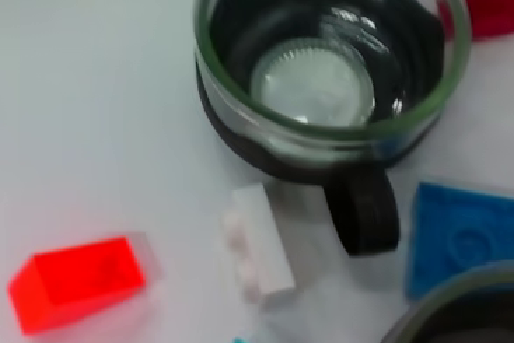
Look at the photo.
Suppose I mirror this picture across its horizontal axis. Would the red block @ (x=66, y=284) then appear on the right or left?
Answer:
left
To drop the red block @ (x=66, y=284) out of the shot soonest, which way should the camera pan, right or left?
Answer:
right
